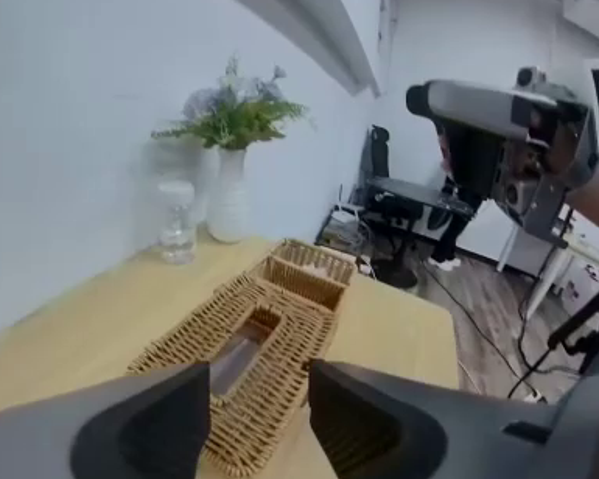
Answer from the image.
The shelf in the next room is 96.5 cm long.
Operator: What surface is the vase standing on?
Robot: A light wooden table
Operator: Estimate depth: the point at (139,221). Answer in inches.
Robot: 15.2 in
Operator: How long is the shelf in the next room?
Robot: The shelf in the next room is 96.5 cm long.
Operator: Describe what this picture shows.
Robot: A gripper points toward a woven wicker box on a light wooden table, with a white vase of flowers and a clear container near the wall and other equipment in the room behind.
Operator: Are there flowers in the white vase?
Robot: Yes, there are flowers and green leaves in the white vase.
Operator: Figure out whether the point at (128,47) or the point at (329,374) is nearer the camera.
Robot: The point at (329,374)
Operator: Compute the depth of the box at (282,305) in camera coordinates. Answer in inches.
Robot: 9.8 in
